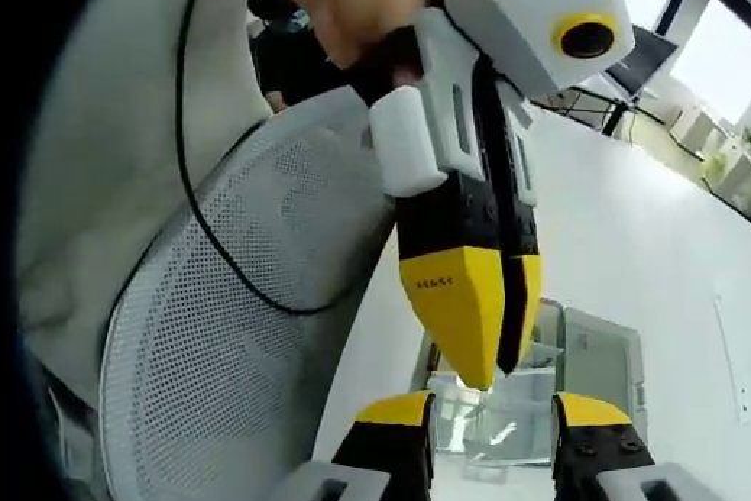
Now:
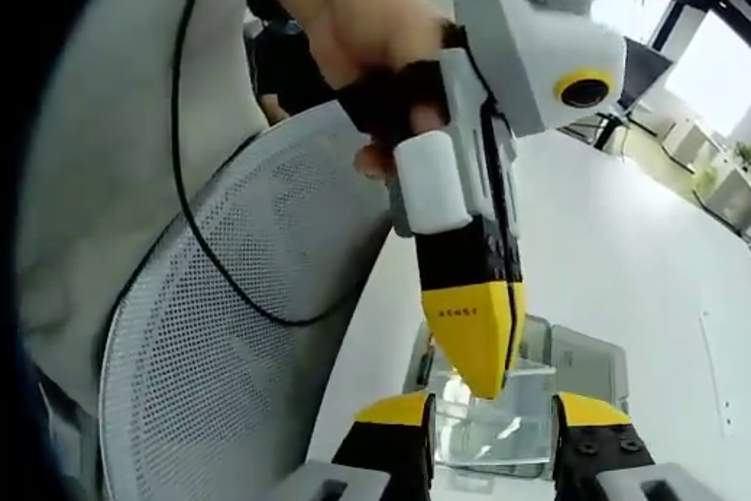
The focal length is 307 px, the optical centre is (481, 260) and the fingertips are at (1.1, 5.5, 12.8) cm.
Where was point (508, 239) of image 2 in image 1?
[515, 207]
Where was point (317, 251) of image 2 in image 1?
[323, 239]
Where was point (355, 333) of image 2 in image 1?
[361, 326]
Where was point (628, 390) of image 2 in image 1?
[644, 375]
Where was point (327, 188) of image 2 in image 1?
[332, 177]
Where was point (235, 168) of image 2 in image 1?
[239, 155]
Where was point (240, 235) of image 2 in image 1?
[245, 222]
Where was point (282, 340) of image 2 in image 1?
[289, 330]
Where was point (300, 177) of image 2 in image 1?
[304, 165]
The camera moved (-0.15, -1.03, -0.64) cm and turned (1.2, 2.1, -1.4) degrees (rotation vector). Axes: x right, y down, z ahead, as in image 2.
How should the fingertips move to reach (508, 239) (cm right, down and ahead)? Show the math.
Match in image 1: (515, 207)
Lens distortion: small
Corrected for the turn = (515, 207) rotated by (-1.2, -2.1, 1.4) degrees = (505, 214)
Parallax in y = 214 - 239 = -25 px
Pixels from centre = 214 - 260 = -46 px
Depth = (focal length · move down - pixels from centre · move ahead) / parallax = (307 · (-1.03) - (-46) · (-0.64)) / (-25) = (-316.21 - 29.44) / (-25) = -345.65 / (-25) = 13.8 cm
Right of the camera = (x - centre x) · depth / focal length = (508 - 481) · 13.8 / 307 = 1.2 cm
Down from the camera = (y - centre y) · depth / focal length = (239 - 260) · 13.8 / 307 = -0.9 cm
Offset = (right, down, depth) - fingertips = (1.2, -0.9, 13.8) - (1.1, 5.5, 12.8) = (0.1, -6.4, 1.0) cm
Between the fingers? no
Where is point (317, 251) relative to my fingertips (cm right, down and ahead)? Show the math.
Match in image 1: (323, 239)
Lens distortion: too large to triangulate
Depth ≈ 28.0 cm
Right of the camera ≈ -16.7 cm
Down from the camera ≈ -0.9 cm
Offset = (right, down, depth) - fingertips = (-16.7, -0.9, 28.0) - (1.1, 5.5, 12.8) = (-17.8, -6.4, 15.2) cm
Between the fingers? no
